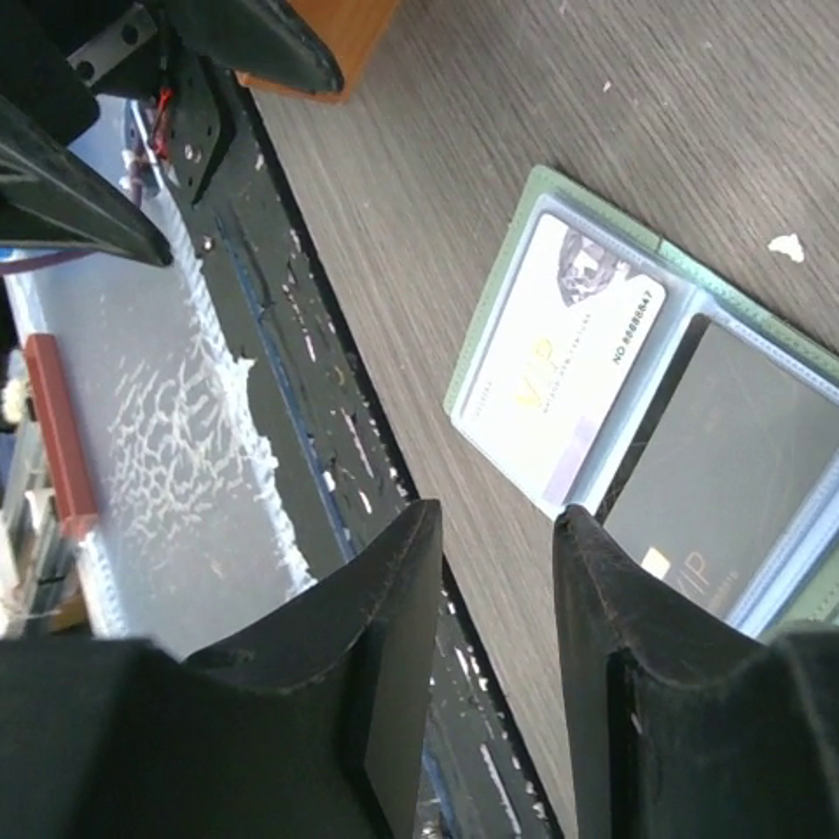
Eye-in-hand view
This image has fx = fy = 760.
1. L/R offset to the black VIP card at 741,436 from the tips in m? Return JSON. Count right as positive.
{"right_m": 0.07}
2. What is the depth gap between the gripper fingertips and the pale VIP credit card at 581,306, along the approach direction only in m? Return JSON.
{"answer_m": 0.10}
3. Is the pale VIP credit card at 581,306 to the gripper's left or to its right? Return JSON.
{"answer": "right"}
